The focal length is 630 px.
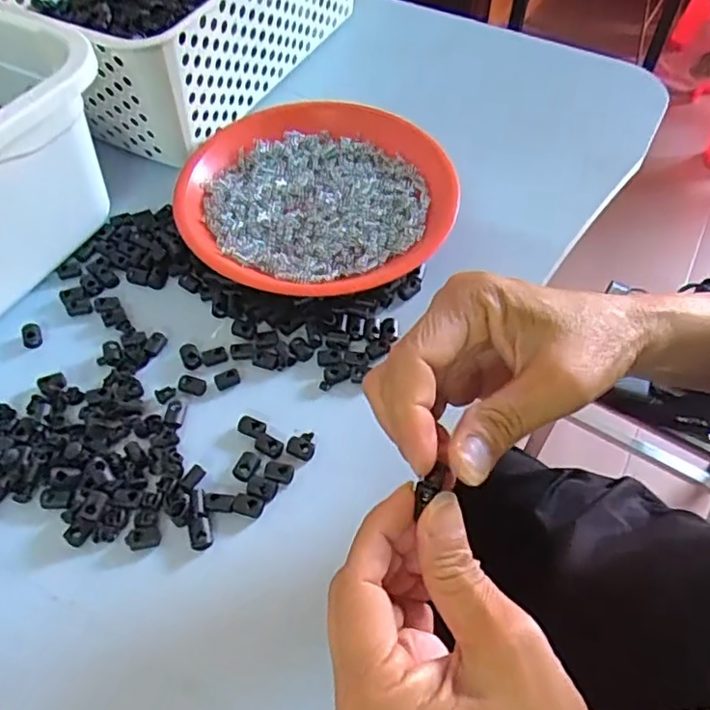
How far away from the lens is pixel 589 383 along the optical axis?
244mm

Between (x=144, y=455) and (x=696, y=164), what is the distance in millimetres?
1529

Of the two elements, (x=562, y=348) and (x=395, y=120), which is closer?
(x=562, y=348)

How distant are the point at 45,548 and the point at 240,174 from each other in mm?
284

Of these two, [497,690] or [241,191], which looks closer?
[497,690]

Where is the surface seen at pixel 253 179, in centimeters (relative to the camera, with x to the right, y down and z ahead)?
(-7.5, -12.9, 46.1)

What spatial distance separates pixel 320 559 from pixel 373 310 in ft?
0.54

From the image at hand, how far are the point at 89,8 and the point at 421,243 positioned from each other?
13.03 inches

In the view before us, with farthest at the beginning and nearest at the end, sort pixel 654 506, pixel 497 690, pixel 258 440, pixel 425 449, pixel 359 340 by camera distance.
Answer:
1. pixel 654 506
2. pixel 359 340
3. pixel 258 440
4. pixel 425 449
5. pixel 497 690

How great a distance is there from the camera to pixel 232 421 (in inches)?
14.21

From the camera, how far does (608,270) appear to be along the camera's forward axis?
4.732 feet

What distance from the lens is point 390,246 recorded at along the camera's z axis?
16.89 inches

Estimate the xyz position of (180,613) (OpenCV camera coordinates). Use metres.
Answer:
(-0.082, 0.122, 0.297)

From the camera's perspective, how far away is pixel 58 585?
0.996 feet

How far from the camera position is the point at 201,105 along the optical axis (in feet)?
1.51

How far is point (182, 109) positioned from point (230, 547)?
1.002 feet

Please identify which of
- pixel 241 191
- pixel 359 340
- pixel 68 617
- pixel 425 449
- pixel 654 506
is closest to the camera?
pixel 425 449

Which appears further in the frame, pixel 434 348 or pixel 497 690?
pixel 434 348

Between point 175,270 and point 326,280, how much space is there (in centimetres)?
10.5

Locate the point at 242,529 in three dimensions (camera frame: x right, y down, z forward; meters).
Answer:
(-0.058, 0.090, 0.323)

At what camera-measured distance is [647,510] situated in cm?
51.7

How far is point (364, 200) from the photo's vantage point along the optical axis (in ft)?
1.49

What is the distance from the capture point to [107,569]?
0.31 meters
